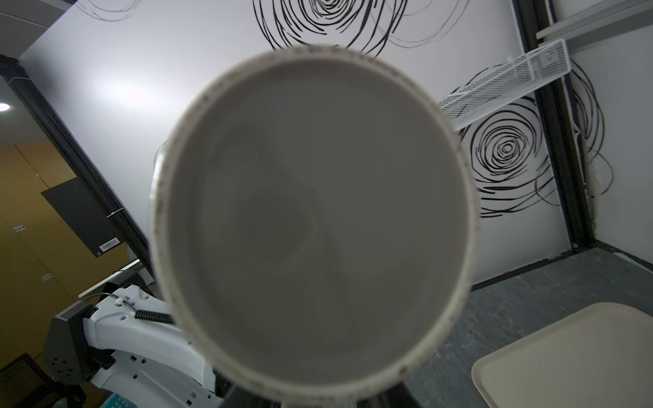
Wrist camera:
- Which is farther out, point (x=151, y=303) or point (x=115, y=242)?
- Point (x=115, y=242).
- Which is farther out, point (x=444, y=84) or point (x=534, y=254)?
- Point (x=534, y=254).
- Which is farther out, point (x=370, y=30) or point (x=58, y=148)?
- Point (x=58, y=148).
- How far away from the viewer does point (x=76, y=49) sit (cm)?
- About 53.0cm.
